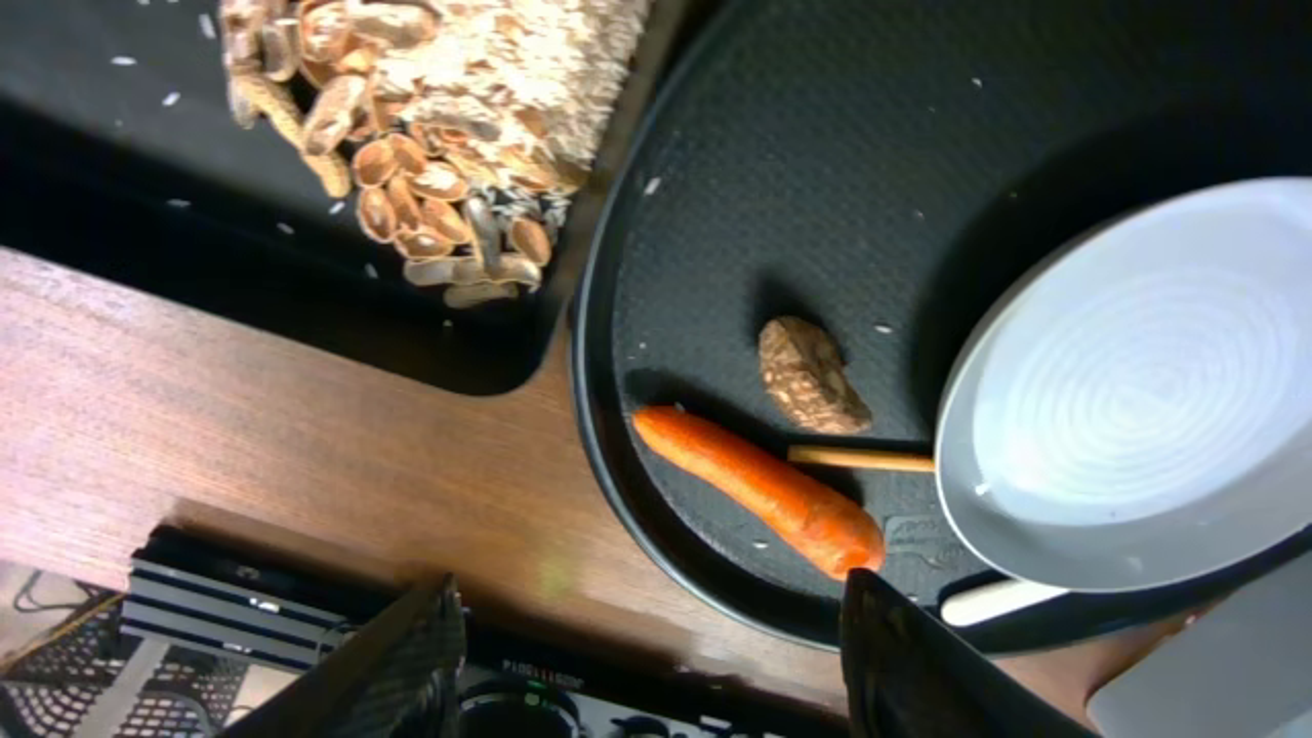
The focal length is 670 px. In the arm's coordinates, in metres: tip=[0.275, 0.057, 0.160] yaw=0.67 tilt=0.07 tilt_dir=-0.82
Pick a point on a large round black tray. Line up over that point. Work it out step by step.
Large round black tray: pixel (890, 142)
Where the gripper would land: (655, 228)
Error right in the picture ≈ 0.080 m
Error up in the picture ≈ 0.031 m
Picture right, in the arm's axes = (cos(yaw), sin(yaw)) = (cos(0.67), sin(0.67)) = (0.784, 0.621)
Picture up, in the arm's axes = (-sin(yaw), cos(yaw)) = (-0.621, 0.784)
Move = error right * picture right + error up * picture up = 0.080 * (0.784, 0.621) + 0.031 * (-0.621, 0.784) = (0.043, 0.074) m
New position = tip + move = (0.275, 0.057) + (0.043, 0.074) = (0.318, 0.131) m
Distance to move = sqrt(0.043^2 + 0.074^2) = 0.086 m
Lined up before moving (within 0.02 m)? 0.086 >= 0.02, so no
